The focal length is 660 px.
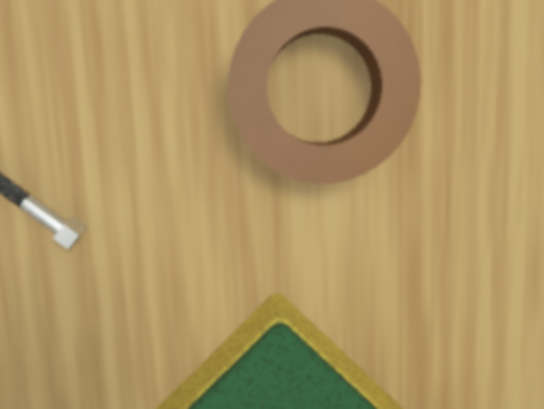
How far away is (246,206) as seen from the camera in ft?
0.685

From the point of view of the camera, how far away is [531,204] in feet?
0.692

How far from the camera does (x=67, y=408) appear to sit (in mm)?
217

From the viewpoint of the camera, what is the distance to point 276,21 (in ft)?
0.599

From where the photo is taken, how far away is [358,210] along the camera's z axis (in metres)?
0.210

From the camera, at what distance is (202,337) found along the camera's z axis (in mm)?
215

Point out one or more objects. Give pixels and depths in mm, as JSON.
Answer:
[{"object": "bolt", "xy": [29, 204], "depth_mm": 200}]

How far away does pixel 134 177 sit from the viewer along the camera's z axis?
0.207 m

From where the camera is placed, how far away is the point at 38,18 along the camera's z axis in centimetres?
19.9
